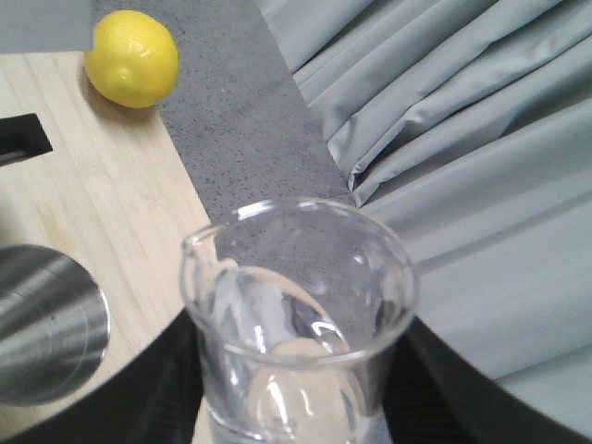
Input: Please verify whether the lens is less than 30 cm from the spot at pixel <10, 263>.
Output: Yes.
Input: Straight-line distance, the yellow lemon located at <132, 57> to the board located at <103, 204>? [centimetres]
Output: Best guess: 10.2 cm.
Input: What's the distance between the spot at pixel <10, 263> and the spot at pixel <438, 166>? [centimetres]
Output: Around 55.8 cm, point to point.
Input: Checking: how far is the yellow lemon located at <132, 57> from my camera right now? [centimetres]
Output: Depth: 31.2 cm.
Input: Find the distance between the board located at <103, 204> and the camera. [centimetres]
Output: That's 30.9 cm.
Input: Length of the straight line joining the spot at pixel <20, 389> and the spot at pixel <375, 308>? [centimetres]
Output: approx 10.7 cm
Input: I need to know which of the spot at pixel <375, 308> and the spot at pixel <17, 200> is farther from the camera.
Output: The spot at pixel <17, 200> lies farther out.
